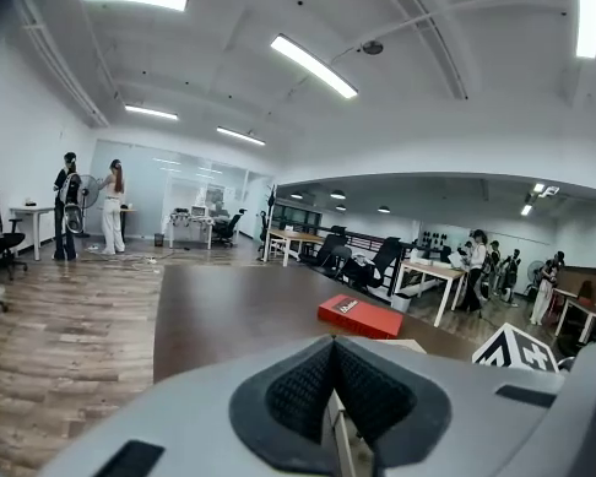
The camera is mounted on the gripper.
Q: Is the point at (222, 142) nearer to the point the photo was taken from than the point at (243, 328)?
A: no
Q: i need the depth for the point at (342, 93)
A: about 6.3 feet
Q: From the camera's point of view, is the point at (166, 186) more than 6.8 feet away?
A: yes
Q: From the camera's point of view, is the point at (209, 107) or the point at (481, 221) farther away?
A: the point at (209, 107)
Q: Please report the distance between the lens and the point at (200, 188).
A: about 15.6 feet
